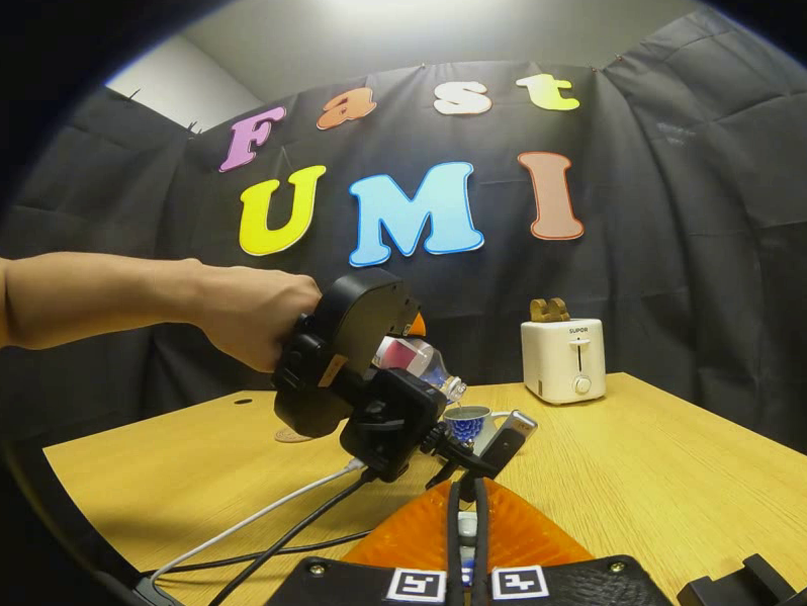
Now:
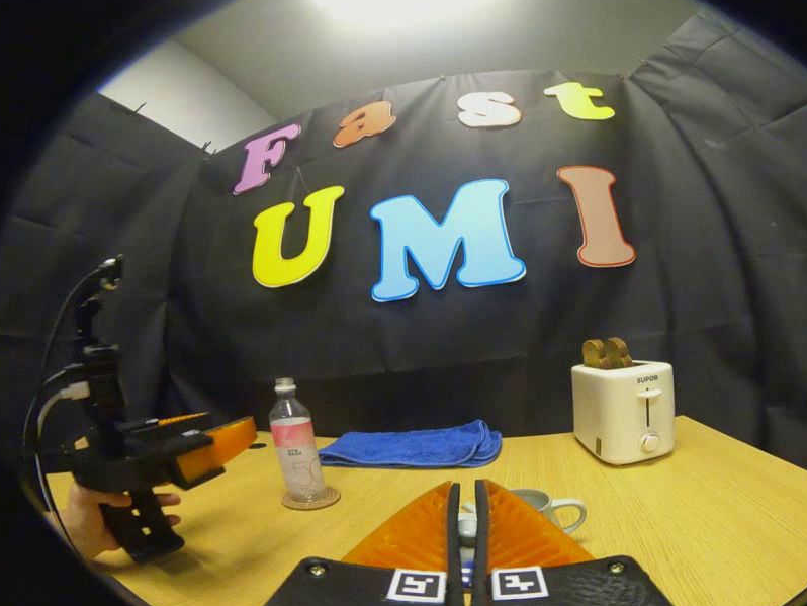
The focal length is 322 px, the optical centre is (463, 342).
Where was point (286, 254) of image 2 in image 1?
[271, 225]
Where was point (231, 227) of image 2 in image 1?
[217, 201]
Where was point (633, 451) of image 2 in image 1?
[568, 392]
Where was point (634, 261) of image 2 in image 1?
[582, 236]
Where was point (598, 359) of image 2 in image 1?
[541, 315]
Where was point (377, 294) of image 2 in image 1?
[354, 260]
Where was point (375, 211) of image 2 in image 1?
[354, 188]
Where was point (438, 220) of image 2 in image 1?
[409, 196]
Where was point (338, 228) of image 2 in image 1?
[320, 202]
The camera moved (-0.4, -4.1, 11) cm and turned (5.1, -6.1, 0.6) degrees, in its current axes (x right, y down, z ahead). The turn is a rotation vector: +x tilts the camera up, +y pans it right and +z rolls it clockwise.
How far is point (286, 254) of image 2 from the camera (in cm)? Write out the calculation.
In image 1: (271, 225)
Lens distortion: too large to triangulate
Depth by eye ≈ 75.3 cm
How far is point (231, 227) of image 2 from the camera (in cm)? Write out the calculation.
In image 1: (217, 201)
Lens distortion: too large to triangulate
Depth by eye ≈ 79.4 cm
